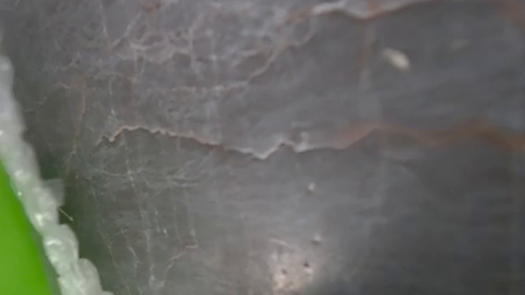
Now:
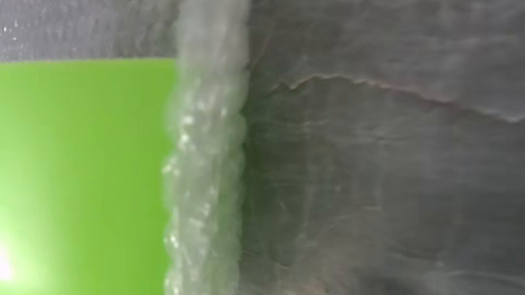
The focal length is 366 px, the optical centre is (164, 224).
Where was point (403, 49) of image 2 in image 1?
[176, 99]
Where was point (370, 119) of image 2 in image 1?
[171, 164]
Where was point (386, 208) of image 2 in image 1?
[202, 245]
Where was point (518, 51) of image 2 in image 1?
[249, 95]
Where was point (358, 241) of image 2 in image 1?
[191, 279]
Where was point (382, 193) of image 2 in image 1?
[195, 232]
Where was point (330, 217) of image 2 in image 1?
[167, 258]
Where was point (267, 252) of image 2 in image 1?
out of view
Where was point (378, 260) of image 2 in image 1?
out of view
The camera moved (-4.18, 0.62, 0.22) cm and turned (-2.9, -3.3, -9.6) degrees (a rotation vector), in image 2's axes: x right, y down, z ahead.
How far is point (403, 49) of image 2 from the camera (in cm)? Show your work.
In image 1: (176, 99)
Lens distortion: small, but non-square pixels can throw off triangulation
Estimated depth ≈ 8.3 cm
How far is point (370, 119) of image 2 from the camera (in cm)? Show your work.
In image 1: (171, 164)
Lens distortion: small, but non-square pixels can throw off triangulation
Estimated depth ≈ 9.2 cm
